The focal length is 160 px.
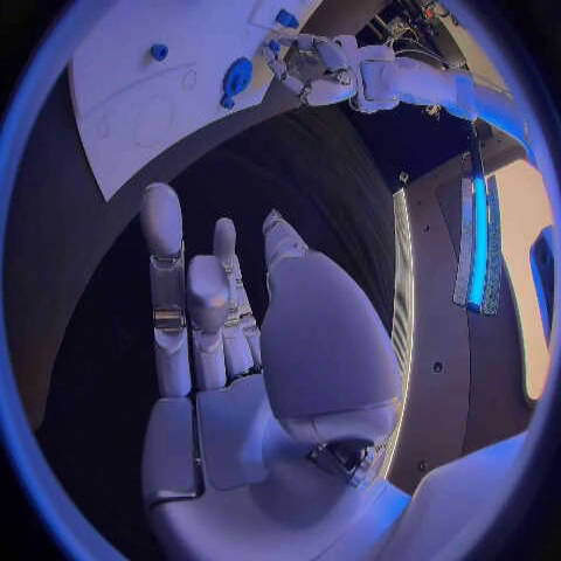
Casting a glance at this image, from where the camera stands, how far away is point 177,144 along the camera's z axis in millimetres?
194

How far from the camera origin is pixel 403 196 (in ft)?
6.889

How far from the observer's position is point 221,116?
23.7 cm
